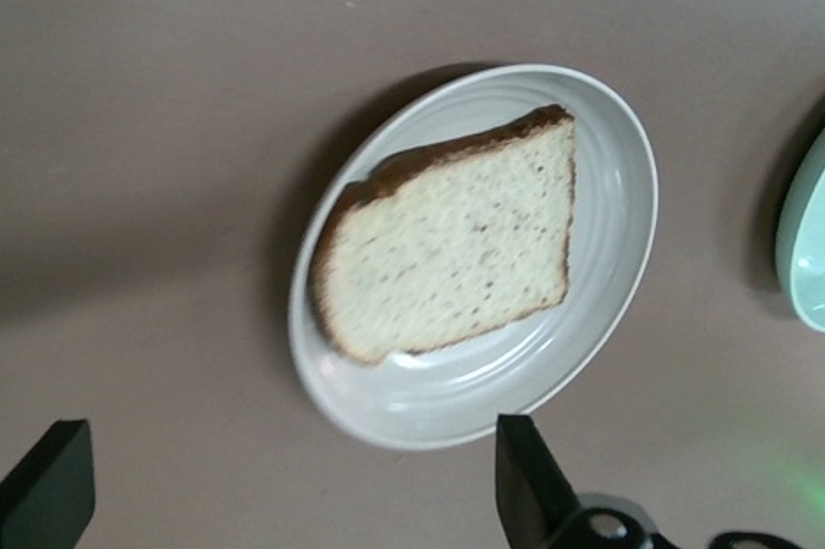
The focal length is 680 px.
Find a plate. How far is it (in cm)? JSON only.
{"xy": [435, 400], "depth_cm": 35.2}
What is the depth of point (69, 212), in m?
0.257
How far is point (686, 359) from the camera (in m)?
0.459
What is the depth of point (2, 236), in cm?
25.0
